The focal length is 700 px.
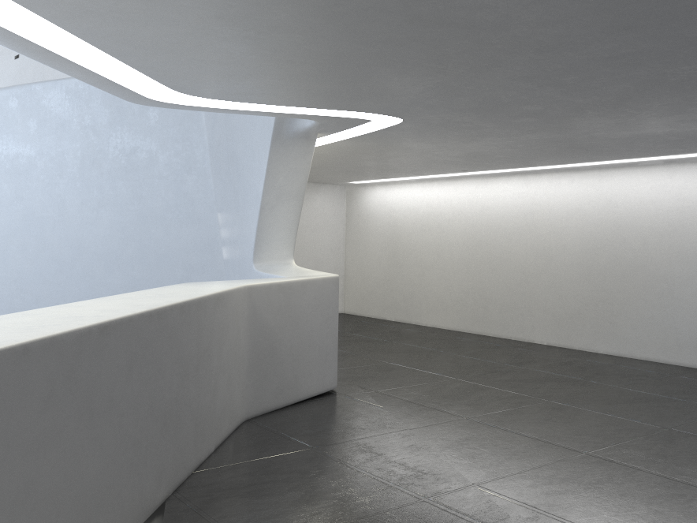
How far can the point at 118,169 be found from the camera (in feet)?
50.2

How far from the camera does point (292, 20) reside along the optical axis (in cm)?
495

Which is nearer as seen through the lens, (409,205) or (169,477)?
(169,477)

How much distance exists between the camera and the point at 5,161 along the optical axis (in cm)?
1695

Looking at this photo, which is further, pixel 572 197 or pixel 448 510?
pixel 572 197

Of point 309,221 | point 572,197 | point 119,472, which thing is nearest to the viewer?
point 119,472

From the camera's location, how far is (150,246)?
1494 centimetres

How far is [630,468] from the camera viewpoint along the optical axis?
7.10 metres

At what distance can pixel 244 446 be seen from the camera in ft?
24.9

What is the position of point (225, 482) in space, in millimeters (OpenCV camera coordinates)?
(-1129, 2032, 6478)

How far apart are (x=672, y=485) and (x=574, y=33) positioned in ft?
14.0

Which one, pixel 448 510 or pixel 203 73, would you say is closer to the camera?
pixel 448 510

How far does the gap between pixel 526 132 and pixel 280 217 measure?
4.21 m

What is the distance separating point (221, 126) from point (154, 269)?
12.0 feet

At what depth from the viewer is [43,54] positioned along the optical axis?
5778 mm

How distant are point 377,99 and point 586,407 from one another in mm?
5150

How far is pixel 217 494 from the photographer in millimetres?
6179

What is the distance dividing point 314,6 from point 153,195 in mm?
10922

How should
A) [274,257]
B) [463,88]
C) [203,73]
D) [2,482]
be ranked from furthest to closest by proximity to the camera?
1. [274,257]
2. [463,88]
3. [203,73]
4. [2,482]

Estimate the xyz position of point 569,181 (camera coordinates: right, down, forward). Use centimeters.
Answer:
(476, -171, 1497)

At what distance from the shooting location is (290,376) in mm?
9420

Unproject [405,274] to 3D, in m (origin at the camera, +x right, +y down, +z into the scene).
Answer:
(1.56, 0.36, 19.01)

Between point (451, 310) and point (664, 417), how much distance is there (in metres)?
8.70
